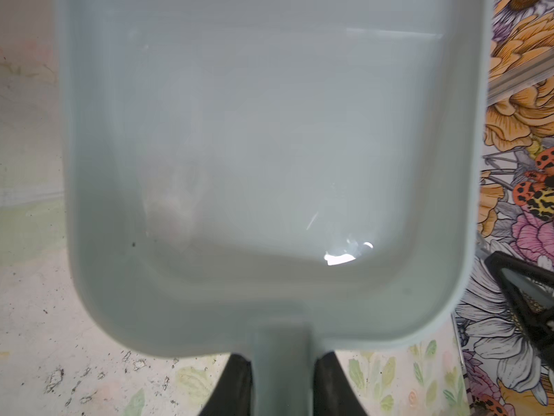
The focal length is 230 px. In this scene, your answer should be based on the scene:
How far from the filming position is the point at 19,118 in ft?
0.855

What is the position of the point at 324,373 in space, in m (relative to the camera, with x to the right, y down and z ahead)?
(0.015, 0.049, 0.075)

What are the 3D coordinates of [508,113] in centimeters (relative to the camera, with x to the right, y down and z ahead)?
(58.1, -22.1, 56.1)

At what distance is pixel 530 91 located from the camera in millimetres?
526

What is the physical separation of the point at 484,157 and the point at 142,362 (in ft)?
2.720

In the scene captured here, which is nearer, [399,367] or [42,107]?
[42,107]

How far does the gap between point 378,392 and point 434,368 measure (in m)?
0.188

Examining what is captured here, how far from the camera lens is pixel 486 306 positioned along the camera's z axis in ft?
1.954

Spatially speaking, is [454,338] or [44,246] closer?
[44,246]

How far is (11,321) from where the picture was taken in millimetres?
230

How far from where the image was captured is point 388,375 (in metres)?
0.441

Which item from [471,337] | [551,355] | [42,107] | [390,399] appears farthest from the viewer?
[471,337]

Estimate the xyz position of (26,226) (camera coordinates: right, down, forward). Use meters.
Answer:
(-0.257, 0.018, 0.247)

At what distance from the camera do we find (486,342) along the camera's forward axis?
0.595 meters

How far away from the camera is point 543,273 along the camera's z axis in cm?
22.4

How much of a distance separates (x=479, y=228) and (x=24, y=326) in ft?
2.860

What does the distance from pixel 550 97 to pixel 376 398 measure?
70.5 centimetres

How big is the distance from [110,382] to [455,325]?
0.762 meters

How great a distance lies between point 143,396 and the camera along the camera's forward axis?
0.871 feet

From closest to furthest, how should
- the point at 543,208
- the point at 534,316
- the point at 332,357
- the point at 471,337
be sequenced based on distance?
the point at 332,357
the point at 534,316
the point at 543,208
the point at 471,337

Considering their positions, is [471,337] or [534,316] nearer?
[534,316]

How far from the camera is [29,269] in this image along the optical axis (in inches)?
9.54
